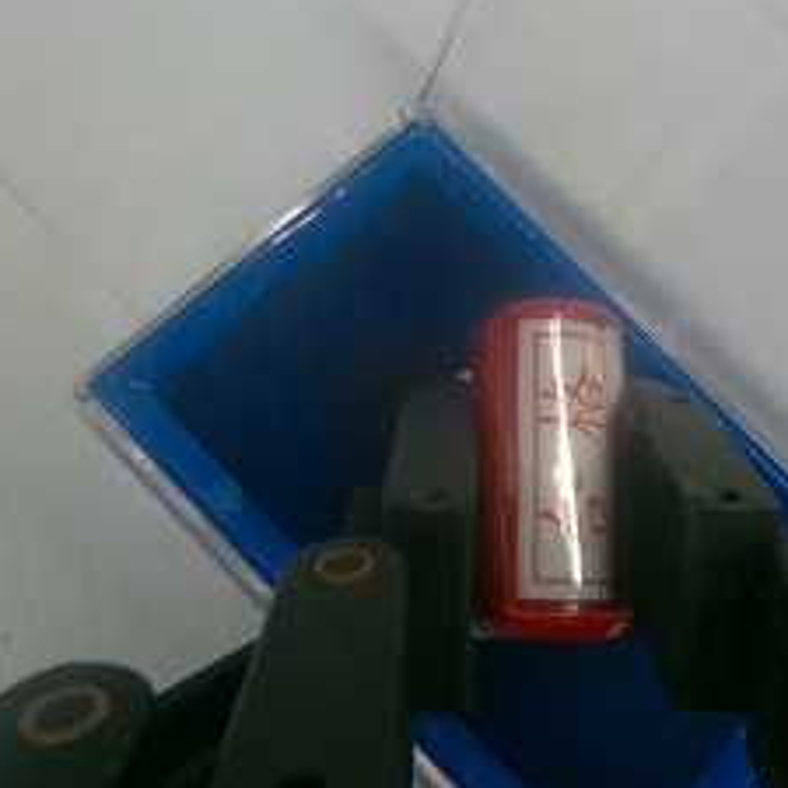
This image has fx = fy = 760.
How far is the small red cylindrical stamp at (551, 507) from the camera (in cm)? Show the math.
Real size ~ 4.3 cm
Edges: (548, 299), (553, 635)
Size in pixels = sqrt((553 - 548)**2 + (635 - 299)**2) = 336 px
Distance from the camera = focal length * real size / size in pixels = 760 * 4.3 / 336 = 9.7 cm
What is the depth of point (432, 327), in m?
0.14
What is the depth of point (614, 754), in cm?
13.2
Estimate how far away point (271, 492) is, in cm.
13.4
